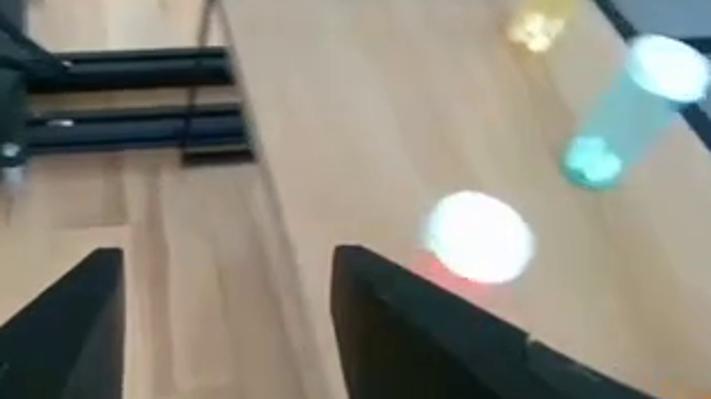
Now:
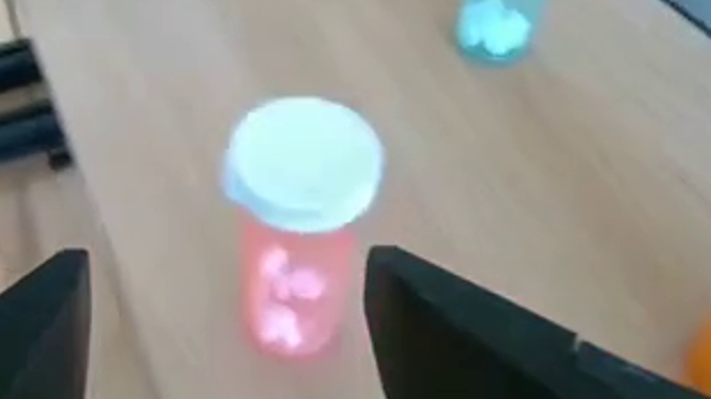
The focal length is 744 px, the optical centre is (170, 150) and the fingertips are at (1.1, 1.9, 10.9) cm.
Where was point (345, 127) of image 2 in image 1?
[506, 219]
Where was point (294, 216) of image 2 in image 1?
[468, 269]
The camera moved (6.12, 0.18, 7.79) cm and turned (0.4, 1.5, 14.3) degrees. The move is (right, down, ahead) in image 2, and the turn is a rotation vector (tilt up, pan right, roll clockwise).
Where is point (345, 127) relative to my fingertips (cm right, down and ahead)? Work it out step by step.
Match in image 1: (506, 219)
Lens distortion: small
Without the rotation = (506, 219) rotated by (-0.4, -1.5, -14.3) degrees = (490, 142)
Disparity in x = 490 - 345 = 145 px
Pixels from centre = 490 - 170 = 320 px
Depth = (focal length × move right - pixels from centre × move ahead) / disparity = (744 × 6.12 - 320 × 7.79) / 145 = (4553.28 - 2492.8) / 145 = 2060.48 / 145 = 14.2 cm
Right of the camera = (x - centre x) × depth / focal length = (345 - 170) × 14.2 / 744 = 3.3 cm
Down from the camera = (y - centre y) × depth / focal length = (127 - 150) × 14.2 / 744 = -0.4 cm
From the fingertips = (right, down, depth) - fingertips = (3.3, -0.4, 14.2) - (1.1, 1.9, 10.9) = (2.2, -2.3, 3.3) cm
Would the fingertips close on that exact spot? no
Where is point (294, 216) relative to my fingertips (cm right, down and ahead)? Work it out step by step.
Match in image 1: (468, 269)
Lens distortion: small
Without the rotation = (468, 269) rotated by (-0.4, -1.5, -14.3) degrees = (467, 199)
Disparity in x = 467 - 294 = 173 px
Pixels from centre = 467 - 170 = 297 px
Depth = (focal length × move right - pixels from centre × move ahead) / disparity = (744 × 6.12 - 297 × 7.79) / 173 = (4553.28 - 2313.63) / 173 = 2239.65 / 173 = 12.9 cm
Right of the camera = (x - centre x) × depth / focal length = (294 - 170) × 12.9 / 744 = 2.2 cm
Down from the camera = (y - centre y) × depth / focal length = (216 - 150) × 12.9 / 744 = 1.1 cm
From the fingertips = (right, down, depth) - fingertips = (2.2, 1.1, 12.9) - (1.1, 1.9, 10.9) = (1.1, -0.8, 2.0) cm
Would the fingertips close on that exact spot? no
